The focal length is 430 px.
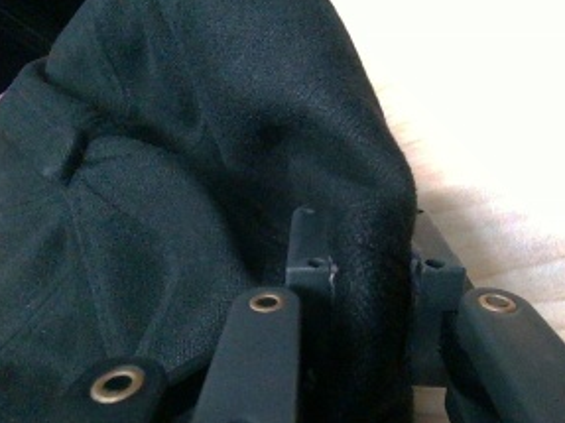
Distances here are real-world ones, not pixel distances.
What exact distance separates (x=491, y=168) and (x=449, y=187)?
0.056 feet

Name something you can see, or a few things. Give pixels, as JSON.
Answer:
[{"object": "cap", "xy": [174, 180]}]

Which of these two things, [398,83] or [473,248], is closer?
[473,248]

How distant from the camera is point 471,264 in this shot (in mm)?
150

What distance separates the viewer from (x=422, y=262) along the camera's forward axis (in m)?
0.080

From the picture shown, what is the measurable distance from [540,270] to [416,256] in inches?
3.15

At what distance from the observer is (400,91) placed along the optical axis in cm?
20.2

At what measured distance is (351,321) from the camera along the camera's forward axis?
3.08 inches

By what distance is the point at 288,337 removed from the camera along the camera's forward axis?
0.066 m

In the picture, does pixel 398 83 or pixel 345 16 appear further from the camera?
pixel 345 16

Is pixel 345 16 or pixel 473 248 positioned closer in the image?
pixel 473 248

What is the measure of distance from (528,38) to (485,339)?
16.0 cm

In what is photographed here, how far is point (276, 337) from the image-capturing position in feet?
0.216

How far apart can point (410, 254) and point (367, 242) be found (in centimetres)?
1.1

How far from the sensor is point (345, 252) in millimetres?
81

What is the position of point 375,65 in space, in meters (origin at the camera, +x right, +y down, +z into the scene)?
(0.048, -0.075, 0.219)

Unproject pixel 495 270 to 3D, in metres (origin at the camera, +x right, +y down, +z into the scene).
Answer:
(0.075, 0.021, 0.144)

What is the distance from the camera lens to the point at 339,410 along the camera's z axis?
79mm
